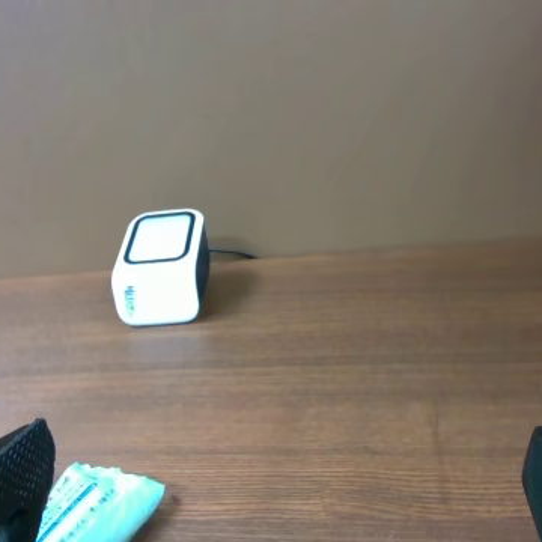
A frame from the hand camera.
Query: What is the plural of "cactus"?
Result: Cacti or cactuses
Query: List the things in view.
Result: White boxy device, cable, light-blue packet, wooden surface, wall, gripper fingers
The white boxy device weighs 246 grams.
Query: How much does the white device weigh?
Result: The white device weighs 246 grams.
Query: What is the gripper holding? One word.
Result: Nothing
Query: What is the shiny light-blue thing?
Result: A small plastic packet
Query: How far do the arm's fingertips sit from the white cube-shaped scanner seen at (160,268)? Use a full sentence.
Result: From the end effector fingertips to the white cube-shaped scanner seen at (160,268) it is 42.6 centimetres.
